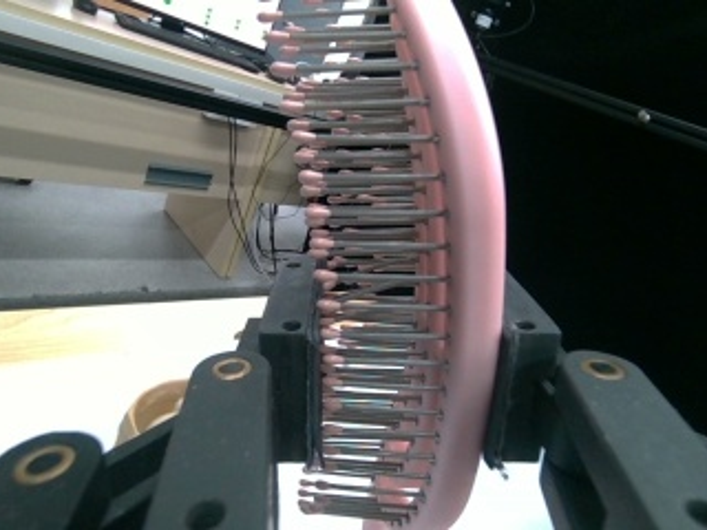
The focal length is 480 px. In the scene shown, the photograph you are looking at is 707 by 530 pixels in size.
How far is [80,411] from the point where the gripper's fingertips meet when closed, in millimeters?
310

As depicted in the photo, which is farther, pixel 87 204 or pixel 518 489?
pixel 87 204

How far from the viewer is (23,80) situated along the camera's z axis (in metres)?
1.115

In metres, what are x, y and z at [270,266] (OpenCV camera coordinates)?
(-0.334, 0.004, 1.915)

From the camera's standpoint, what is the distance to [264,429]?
63mm

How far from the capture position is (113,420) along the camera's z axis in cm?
33.6

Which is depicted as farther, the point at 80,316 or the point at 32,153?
the point at 32,153

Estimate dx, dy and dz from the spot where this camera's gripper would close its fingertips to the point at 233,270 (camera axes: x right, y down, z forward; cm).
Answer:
(-46.6, 1.4, 170.2)

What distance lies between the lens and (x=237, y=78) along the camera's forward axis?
4.650 feet

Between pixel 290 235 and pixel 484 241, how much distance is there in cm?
198.0

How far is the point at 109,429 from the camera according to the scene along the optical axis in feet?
1.076

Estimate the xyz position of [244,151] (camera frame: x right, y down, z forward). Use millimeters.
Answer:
(-365, -378, 1581)

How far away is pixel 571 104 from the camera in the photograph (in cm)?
119.8

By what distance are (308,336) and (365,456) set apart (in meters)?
0.031

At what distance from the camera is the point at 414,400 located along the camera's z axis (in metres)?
0.092

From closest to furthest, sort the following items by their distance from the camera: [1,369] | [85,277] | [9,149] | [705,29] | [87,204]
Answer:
[1,369], [705,29], [9,149], [85,277], [87,204]

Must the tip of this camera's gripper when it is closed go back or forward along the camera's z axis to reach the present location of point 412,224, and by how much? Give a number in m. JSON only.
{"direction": "back", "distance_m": 0.024}

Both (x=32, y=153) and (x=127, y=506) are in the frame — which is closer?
(x=127, y=506)

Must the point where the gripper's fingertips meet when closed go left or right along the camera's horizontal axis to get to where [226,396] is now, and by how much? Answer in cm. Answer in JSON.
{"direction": "left", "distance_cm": 2.4}

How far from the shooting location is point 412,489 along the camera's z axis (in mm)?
97

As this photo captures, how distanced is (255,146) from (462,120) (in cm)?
159.7

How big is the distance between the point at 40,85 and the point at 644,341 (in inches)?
61.04

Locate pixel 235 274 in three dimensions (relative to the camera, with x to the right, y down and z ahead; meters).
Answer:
(-0.456, 0.038, 1.829)

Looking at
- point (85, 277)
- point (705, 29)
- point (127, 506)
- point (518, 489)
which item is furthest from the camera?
point (85, 277)

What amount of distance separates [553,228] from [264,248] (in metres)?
1.108

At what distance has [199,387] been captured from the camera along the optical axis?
0.233ft

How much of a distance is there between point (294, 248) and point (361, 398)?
195.9cm
